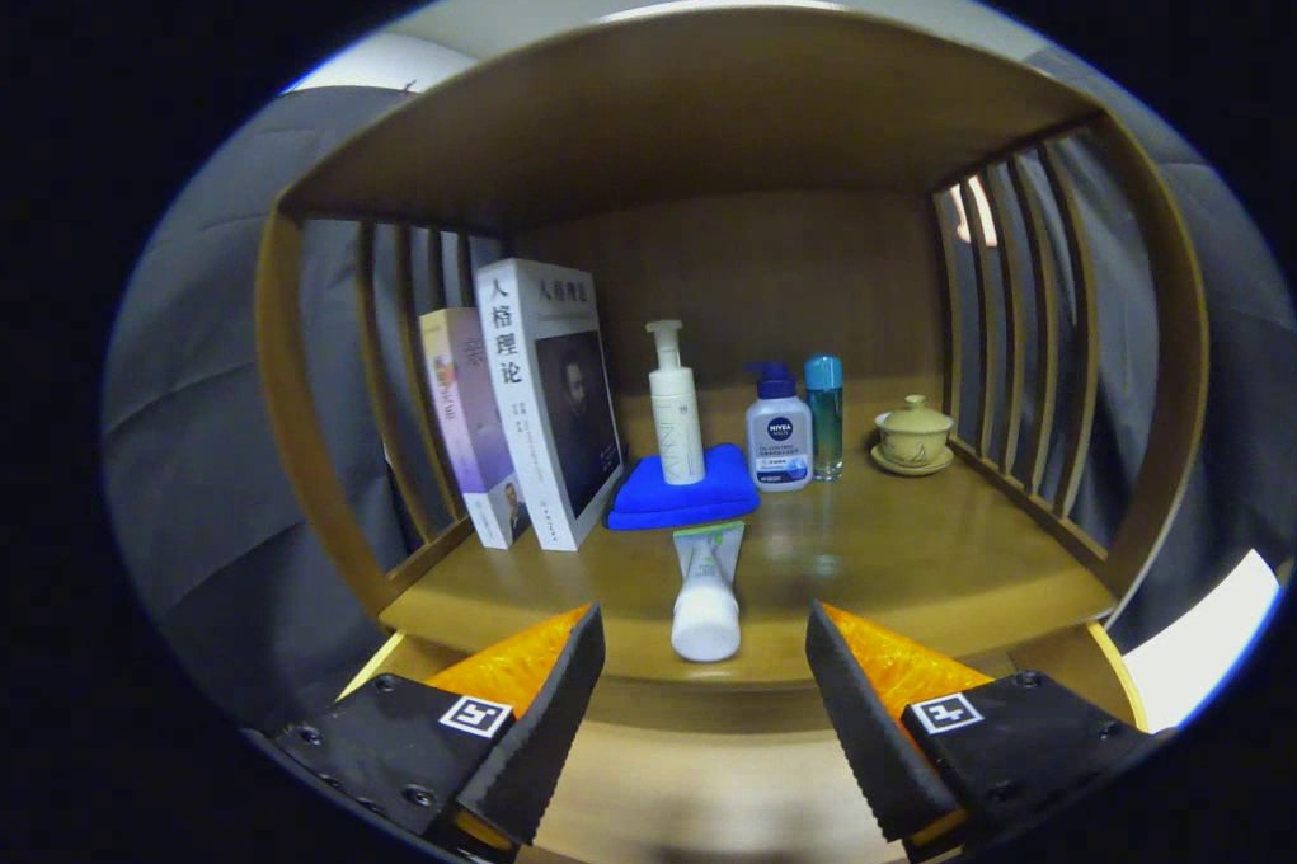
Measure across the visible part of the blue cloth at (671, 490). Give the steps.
True size ≈ 12.8 cm
Edge pixels: (615, 500), (750, 477)
Size in the image = √((750 − 615)² + (500 − 477)²) = 137 px
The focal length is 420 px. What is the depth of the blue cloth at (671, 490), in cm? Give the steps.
Distance = focal length × true size / size in the image = 420 × 12.8 / 137 = 39.2 cm
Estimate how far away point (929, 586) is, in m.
0.234
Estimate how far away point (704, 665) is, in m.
0.200
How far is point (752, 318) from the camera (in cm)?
46.1
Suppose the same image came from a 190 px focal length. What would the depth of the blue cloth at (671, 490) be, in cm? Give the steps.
Distance = focal length × true size / size in the image = 190 × 12.8 / 137 = 17.8 cm
